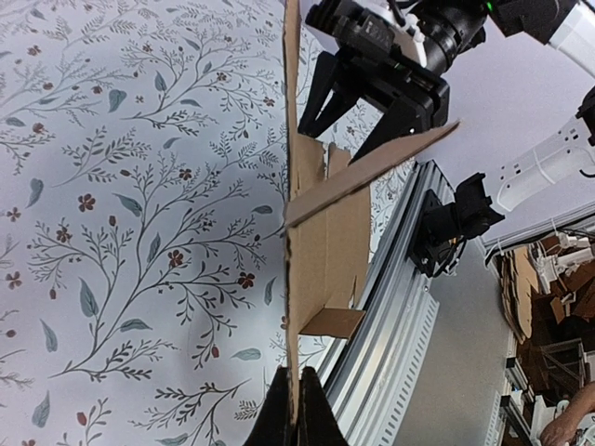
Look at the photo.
Input: Say which is nearer to the lens: the spot at pixel (202, 179) or the spot at pixel (262, 23).
A. the spot at pixel (262, 23)
B. the spot at pixel (202, 179)
Output: B
Input: Say which is nearer to the lens: the spot at pixel (41, 184) or the spot at pixel (272, 233).
A. the spot at pixel (41, 184)
B. the spot at pixel (272, 233)
Output: A
Input: Say which is nearer to the lens: the spot at pixel (363, 328) or the spot at pixel (82, 377).
A. the spot at pixel (82, 377)
B. the spot at pixel (363, 328)
Output: A
Input: please estimate depth for the spot at pixel (73, 18)
A. 11.0 cm
B. 43.0 cm
C. 17.3 cm
D. 27.3 cm
Output: D
Input: What's the 3D distance the spot at pixel (73, 18) to the spot at pixel (262, 23)?
A. 18.1 cm
B. 57.8 cm
C. 32.3 cm
D. 103.4 cm
Output: C
